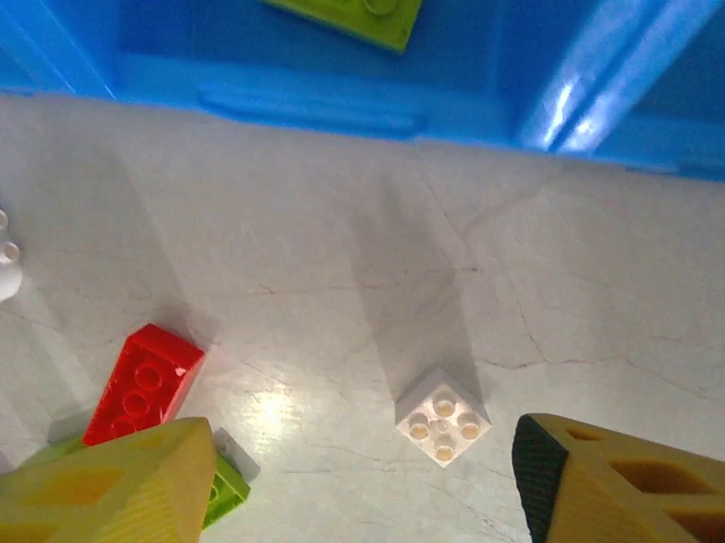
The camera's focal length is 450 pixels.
More than 10 cm between the camera and the red brick near column 144, row 381? Write 1 for yes and 0 for no.
Answer:
1
distance from camera to the lime green brick near column 351, row 17? Answer in centimeters. Digits only.
Answer:
17.5
how far away is the surface at column 224, row 294 from the camera in this shot
Answer in centimeters. Digits only.
Answer:
21.6
Of the two, the surface at column 554, row 442 and the white square brick near column 444, row 416, which one is farther back?
Answer:
white square brick near column 444, row 416
Which of the surface at column 73, row 493 and the surface at column 216, row 145 is at the greater distance from the camera?
Answer:
surface at column 216, row 145
